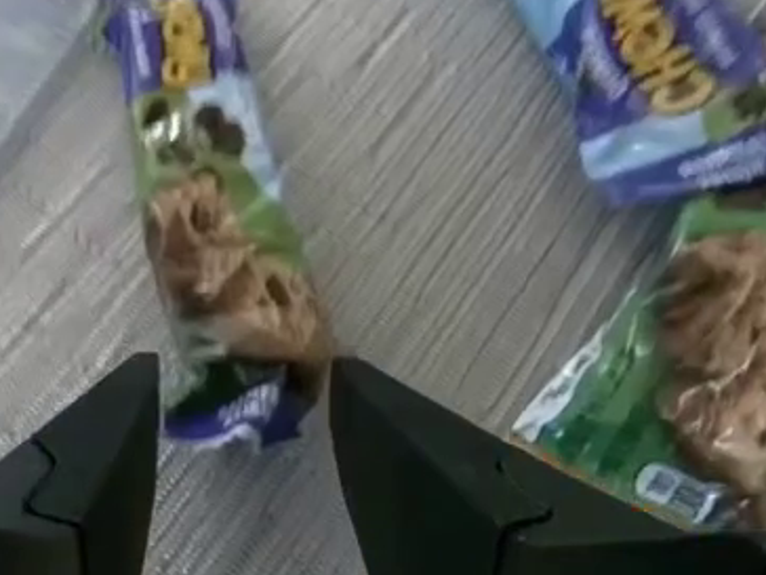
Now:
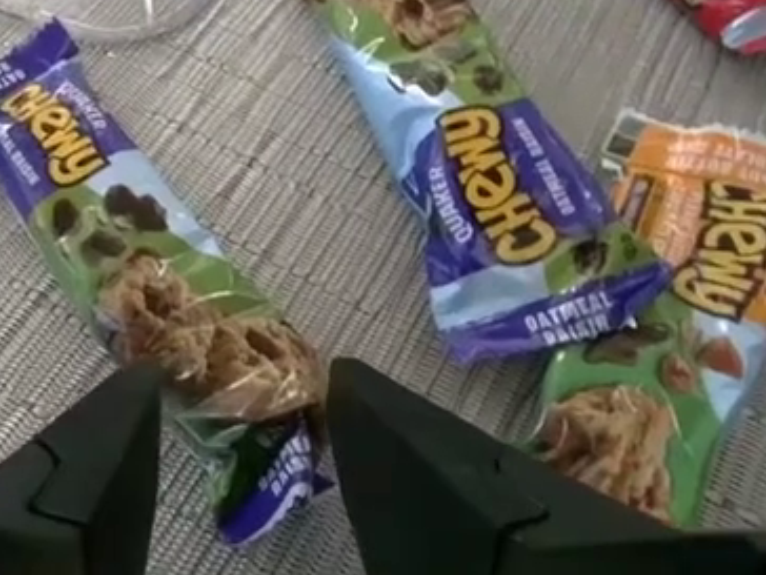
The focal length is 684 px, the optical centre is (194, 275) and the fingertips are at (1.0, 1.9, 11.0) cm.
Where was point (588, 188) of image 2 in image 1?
[747, 42]
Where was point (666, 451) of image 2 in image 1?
out of view
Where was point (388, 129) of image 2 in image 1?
out of view
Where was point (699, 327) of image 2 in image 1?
out of view
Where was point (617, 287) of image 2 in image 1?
out of view
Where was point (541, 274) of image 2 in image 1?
[699, 122]
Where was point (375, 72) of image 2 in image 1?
out of view
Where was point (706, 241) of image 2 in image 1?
out of view
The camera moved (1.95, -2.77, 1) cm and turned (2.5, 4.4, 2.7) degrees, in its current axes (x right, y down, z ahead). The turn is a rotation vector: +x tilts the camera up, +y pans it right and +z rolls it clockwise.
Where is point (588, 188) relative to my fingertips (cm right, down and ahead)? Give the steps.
Same point in image 1: (747, 42)
Lens distortion: small
Corrected for the turn = (747, 42) rotated by (-2.5, -4.4, -2.7) degrees = (648, 64)
Shift in y = 64 - 188 = -124 px
Pixels from centre = 64 - 275 = -211 px
Depth = (focal length * move down - pixels from centre * move ahead) / shift = (684 * (-2.77) - (-211) * 1) / (-124) = (-1894.68 - (-211)) / (-124) = -1683.68 / (-124) = 13.6 cm
Right of the camera = (x - centre x) * depth / focal length = (588 - 194) * 13.6 / 684 = 7.8 cm
Down from the camera = (y - centre y) * depth / focal length = (188 - 275) * 13.6 / 684 = -1.7 cm
Offset = (right, down, depth) - fingertips = (7.8, -1.7, 13.6) - (1.0, 1.9, 11.0) = (6.8, -3.6, 2.6) cm
Between the fingers? no
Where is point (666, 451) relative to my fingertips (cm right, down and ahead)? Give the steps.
Same point in image 1: out of view, so can't triangulate
Depth ~ 11.4 cm
Right of the camera = (x - centre x) * depth / focal length = (666 - 194) * 11.4 / 684 = 7.9 cm
Down from the camera = (y - centre y) * depth / focal length = (451 - 275) * 11.4 / 684 = 2.9 cm
Offset = (right, down, depth) - fingertips = (7.9, 2.9, 11.4) - (1.0, 1.9, 11.0) = (6.9, 1.0, 0.4) cm
Between the fingers? no
